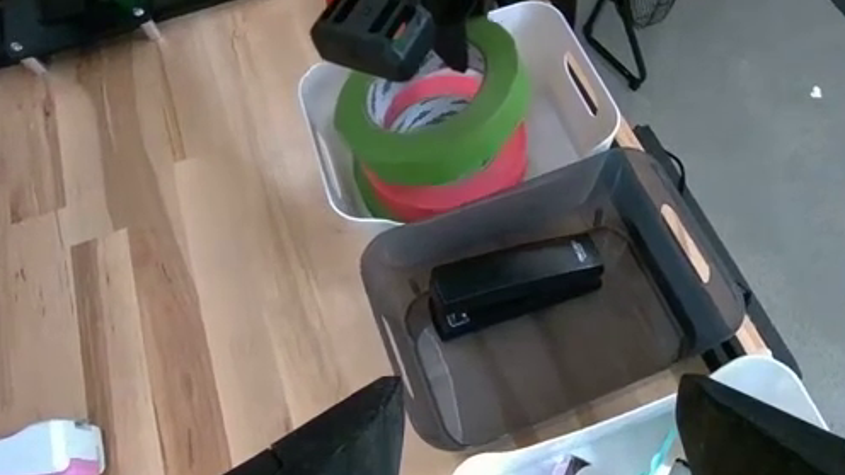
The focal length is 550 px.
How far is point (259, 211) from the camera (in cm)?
44.0
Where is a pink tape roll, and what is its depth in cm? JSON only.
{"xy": [464, 193], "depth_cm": 36.4}
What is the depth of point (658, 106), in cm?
157.0
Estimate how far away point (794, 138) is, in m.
1.51
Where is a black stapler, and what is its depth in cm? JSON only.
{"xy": [513, 286], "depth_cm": 35.6}
